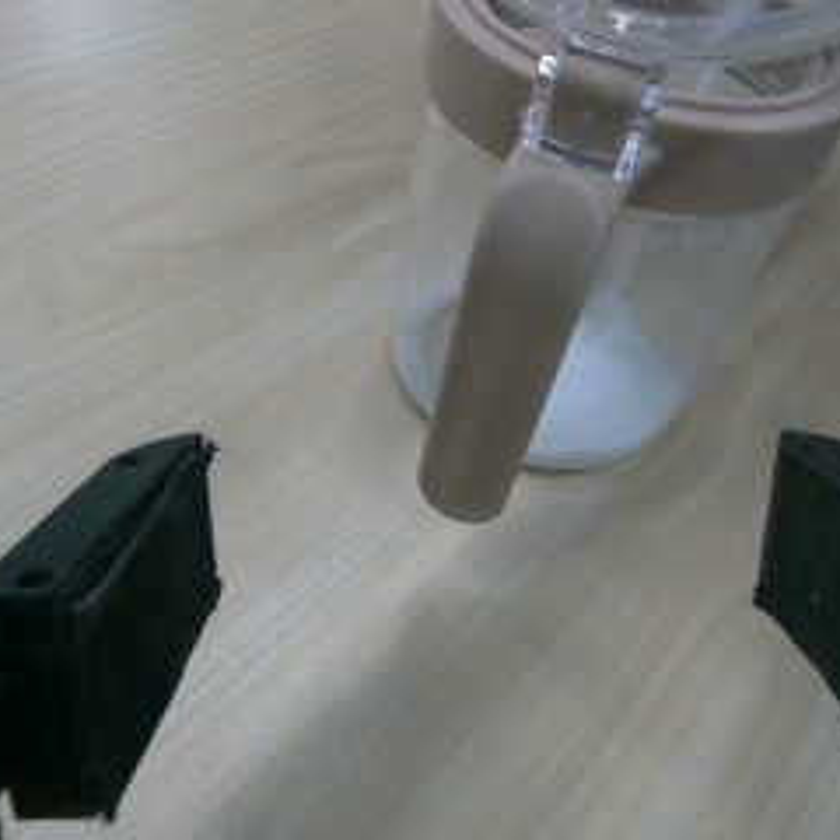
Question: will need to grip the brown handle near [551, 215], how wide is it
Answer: 1.7 centimetres

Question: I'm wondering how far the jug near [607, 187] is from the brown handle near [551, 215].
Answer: 0.9 centimetres

